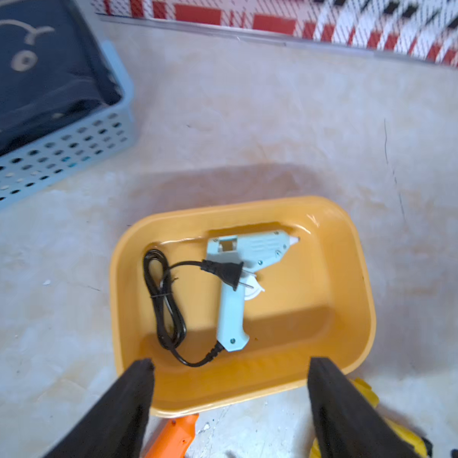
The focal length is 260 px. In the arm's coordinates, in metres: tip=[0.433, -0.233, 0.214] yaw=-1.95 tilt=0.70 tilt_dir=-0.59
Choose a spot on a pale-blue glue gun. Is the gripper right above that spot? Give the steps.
Pale-blue glue gun: pixel (249, 250)
Spot straight below the gripper: (198, 314)
Gap right in the picture ~ 0.054 m
Gap up in the picture ~ 0.065 m
Picture right, in the arm's axes = (cos(yaw), sin(yaw)) = (cos(-1.95), sin(-1.95)) = (-0.370, -0.929)
Picture up, in the arm's axes = (-sin(yaw), cos(yaw)) = (0.929, -0.370)
Move = gap right * picture right + gap up * picture up = 0.054 * (-0.370, -0.929) + 0.065 * (0.929, -0.370) = (0.040, -0.074) m
New position = tip + move = (0.433, -0.233) + (0.040, -0.074) = (0.473, -0.307) m
Length of the move = sqrt(0.040**2 + (-0.074)**2) = 0.084 m
Lined up (within 0.02 m)? 0.084 >= 0.02, so no
